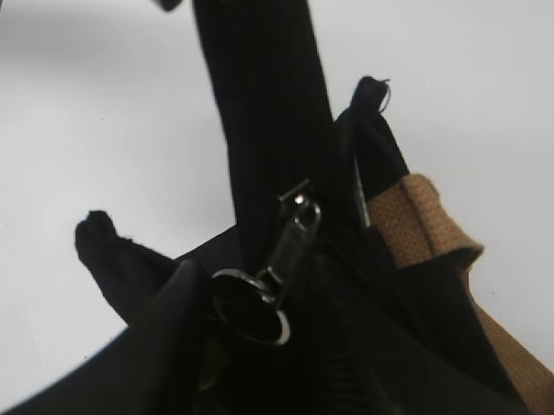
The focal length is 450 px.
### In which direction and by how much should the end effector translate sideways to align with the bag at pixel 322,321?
Right 0.5 inches

